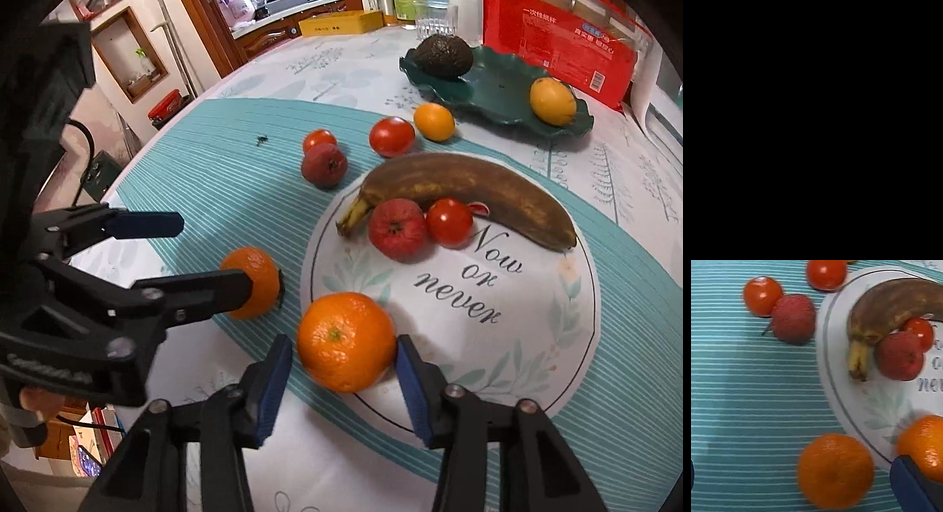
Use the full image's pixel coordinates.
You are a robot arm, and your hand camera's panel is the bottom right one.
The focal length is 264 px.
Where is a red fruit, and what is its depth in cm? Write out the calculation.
Position in the image: (793, 319)
Edges: (790, 344), (797, 294)
Apparent span = sqrt((797 - 790)^2 + (344 - 294)^2) = 50 px
Physical span ≈ 3.2 cm
Depth = focal length * physical span / apparent span = 264 * 3.2 / 50 = 16.9 cm
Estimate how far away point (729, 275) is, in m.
0.194
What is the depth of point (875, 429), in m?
0.163
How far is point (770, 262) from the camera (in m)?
0.205
